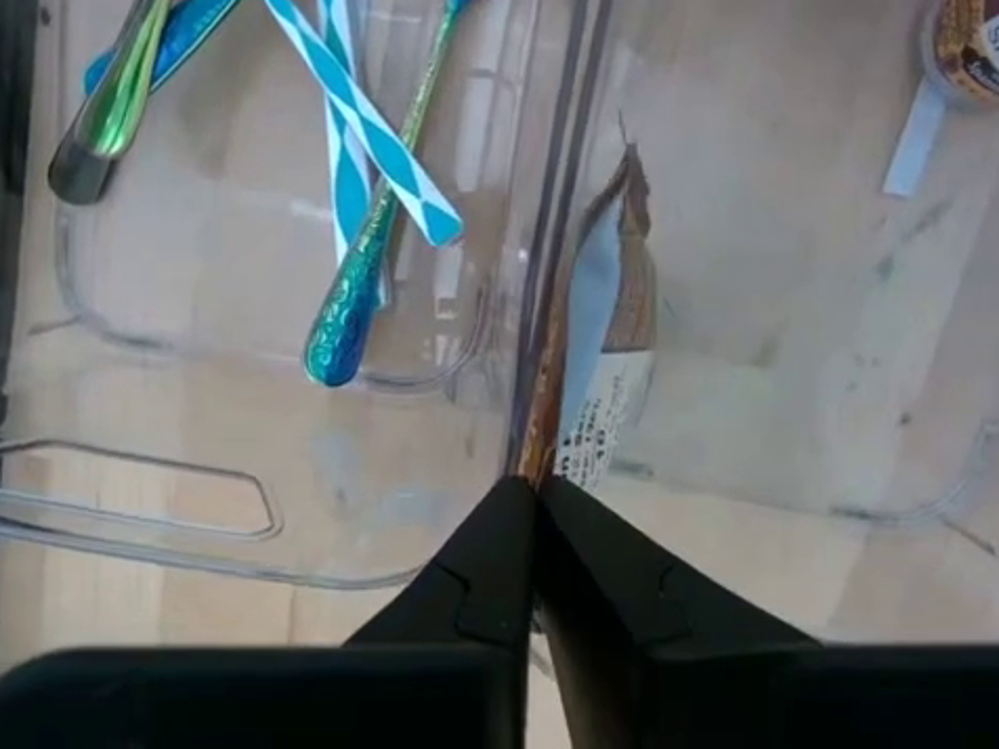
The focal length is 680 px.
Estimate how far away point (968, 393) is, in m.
0.213
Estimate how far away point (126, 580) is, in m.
0.249
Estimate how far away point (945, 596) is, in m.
0.227
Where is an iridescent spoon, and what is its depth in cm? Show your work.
Pixel: (105, 122)
Opposite edges: (96, 86), (143, 111)
Apparent span = √((143 - 96)² + (111 - 86)²) = 53 px
Actual span ≈ 1.4 cm
Depth = focal length · actual span / apparent span = 680 · 1.4 / 53 = 18.0 cm
